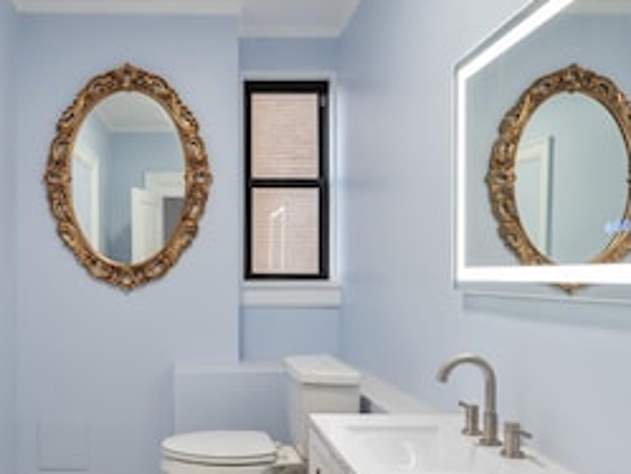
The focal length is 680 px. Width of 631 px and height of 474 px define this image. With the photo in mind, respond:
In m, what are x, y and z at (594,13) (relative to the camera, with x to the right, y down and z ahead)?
(0.50, -0.41, 1.39)

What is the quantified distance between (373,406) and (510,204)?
111 cm

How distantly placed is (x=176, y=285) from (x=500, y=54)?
6.29 feet

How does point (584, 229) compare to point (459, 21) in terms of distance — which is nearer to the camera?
point (584, 229)

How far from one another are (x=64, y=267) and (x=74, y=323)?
0.27 meters

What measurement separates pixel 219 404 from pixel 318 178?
1341 millimetres

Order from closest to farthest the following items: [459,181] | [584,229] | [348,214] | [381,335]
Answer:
1. [584,229]
2. [459,181]
3. [381,335]
4. [348,214]

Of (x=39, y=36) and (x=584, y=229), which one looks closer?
(x=584, y=229)

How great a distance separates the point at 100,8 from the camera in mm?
3132

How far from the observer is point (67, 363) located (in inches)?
120

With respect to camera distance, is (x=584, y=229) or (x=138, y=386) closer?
(x=584, y=229)

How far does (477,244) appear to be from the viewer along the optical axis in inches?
73.4

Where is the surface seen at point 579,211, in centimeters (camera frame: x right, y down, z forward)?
(50, -5, 146)

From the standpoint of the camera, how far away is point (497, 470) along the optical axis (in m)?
1.44

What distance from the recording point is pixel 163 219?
3198 millimetres

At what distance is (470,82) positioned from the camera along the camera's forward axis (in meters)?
1.93

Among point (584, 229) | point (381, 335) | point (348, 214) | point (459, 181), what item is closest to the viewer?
point (584, 229)

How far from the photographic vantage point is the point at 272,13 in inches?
134

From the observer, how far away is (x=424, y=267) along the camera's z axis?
2.31 metres

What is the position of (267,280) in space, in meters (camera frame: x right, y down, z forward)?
(-0.28, 0.23, 3.56)

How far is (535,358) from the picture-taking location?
1594mm

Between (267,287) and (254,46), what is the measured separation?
50.1 inches

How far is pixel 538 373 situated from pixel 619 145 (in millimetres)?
528
